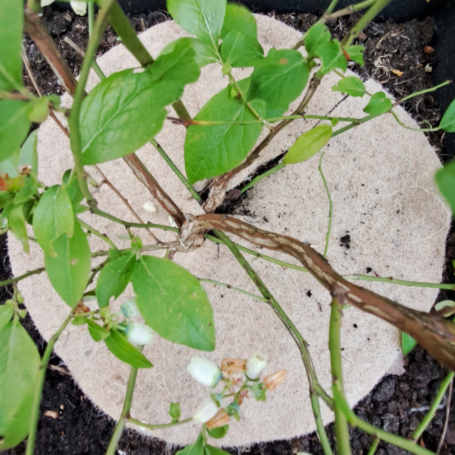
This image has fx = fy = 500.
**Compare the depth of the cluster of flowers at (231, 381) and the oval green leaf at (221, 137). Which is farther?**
The oval green leaf

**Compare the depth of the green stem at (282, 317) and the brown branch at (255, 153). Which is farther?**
The brown branch

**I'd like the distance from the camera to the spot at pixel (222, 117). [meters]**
About 0.192 m

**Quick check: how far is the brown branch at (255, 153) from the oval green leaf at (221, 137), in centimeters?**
About 4.5 cm

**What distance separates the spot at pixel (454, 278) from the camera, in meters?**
About 0.333 m

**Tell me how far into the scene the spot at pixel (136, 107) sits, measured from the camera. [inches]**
About 5.9 in

